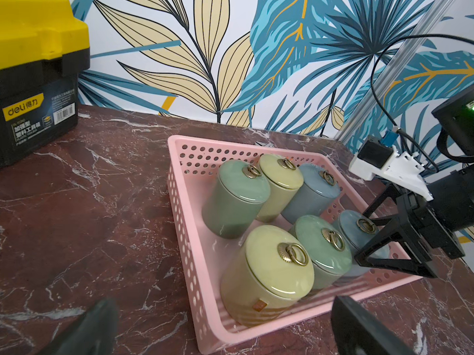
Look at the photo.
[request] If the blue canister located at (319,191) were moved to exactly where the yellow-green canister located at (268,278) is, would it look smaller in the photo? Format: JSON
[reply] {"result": "no"}
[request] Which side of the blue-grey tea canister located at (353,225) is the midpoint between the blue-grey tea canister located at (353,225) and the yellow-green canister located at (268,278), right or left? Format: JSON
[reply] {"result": "left"}
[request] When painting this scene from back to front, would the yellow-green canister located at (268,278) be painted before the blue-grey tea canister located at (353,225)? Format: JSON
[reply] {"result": "no"}
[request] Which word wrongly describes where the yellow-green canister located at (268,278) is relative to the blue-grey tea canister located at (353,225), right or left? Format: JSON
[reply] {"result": "right"}
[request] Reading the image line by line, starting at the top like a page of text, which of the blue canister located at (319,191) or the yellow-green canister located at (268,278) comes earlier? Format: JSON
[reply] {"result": "the blue canister"}
